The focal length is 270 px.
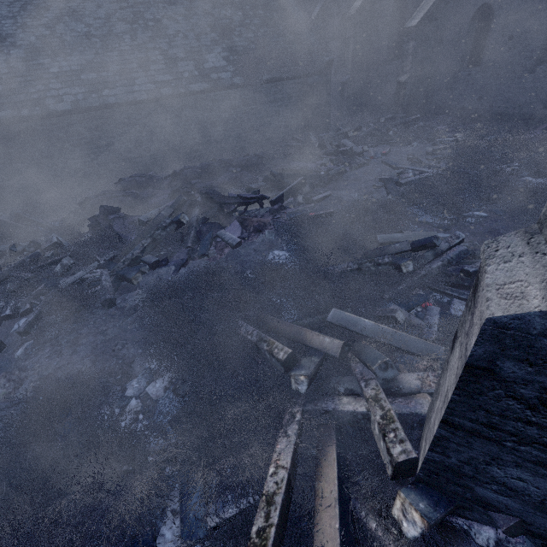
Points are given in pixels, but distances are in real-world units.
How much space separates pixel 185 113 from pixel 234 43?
159 inches

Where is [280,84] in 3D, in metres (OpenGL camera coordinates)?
(0.33, 8.67, -12.53)

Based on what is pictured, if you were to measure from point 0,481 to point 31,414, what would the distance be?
68 cm

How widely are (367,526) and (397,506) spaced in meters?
0.36

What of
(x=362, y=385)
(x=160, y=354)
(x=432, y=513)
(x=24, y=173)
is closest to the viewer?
(x=432, y=513)

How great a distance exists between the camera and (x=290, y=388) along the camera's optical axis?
3.08 metres

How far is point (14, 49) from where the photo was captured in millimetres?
10023

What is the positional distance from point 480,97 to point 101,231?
49.8ft

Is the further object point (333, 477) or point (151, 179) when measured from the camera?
point (151, 179)

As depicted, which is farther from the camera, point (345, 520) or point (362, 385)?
point (362, 385)

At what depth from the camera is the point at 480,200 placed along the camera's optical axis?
6.47 meters

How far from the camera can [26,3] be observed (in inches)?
416

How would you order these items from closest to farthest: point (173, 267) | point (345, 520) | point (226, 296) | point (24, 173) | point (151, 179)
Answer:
point (345, 520)
point (226, 296)
point (173, 267)
point (151, 179)
point (24, 173)

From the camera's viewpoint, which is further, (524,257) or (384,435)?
(384,435)

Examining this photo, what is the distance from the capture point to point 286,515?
6.86 feet

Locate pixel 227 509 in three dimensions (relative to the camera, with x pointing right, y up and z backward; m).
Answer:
(-0.39, -2.03, -2.35)

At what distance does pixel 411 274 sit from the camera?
438cm

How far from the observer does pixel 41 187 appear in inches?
426

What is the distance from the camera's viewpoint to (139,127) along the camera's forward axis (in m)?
11.2

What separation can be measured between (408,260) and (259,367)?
2.80m

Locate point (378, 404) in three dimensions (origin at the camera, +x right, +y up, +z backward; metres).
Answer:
(0.97, -1.22, -2.54)

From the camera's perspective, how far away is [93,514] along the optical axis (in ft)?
8.05

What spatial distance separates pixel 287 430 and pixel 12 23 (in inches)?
651
